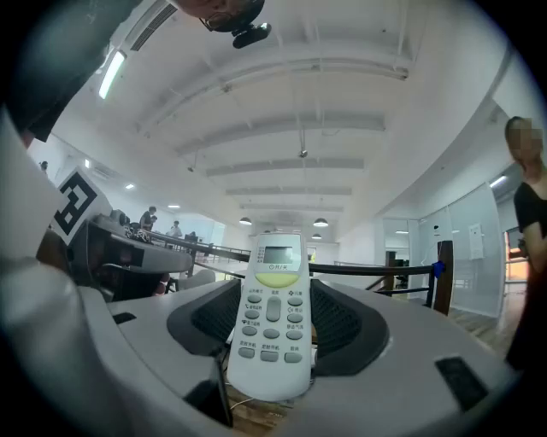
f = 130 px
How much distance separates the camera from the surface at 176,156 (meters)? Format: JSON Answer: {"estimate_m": 3.385}
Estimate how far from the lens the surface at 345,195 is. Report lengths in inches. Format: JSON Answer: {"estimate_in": 179.4}
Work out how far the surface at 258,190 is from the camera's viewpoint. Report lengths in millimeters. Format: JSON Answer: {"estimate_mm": 5460}
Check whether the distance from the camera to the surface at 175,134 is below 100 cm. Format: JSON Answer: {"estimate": false}
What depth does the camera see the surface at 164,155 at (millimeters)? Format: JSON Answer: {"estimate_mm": 3234}
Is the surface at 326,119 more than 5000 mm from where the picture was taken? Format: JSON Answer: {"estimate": false}
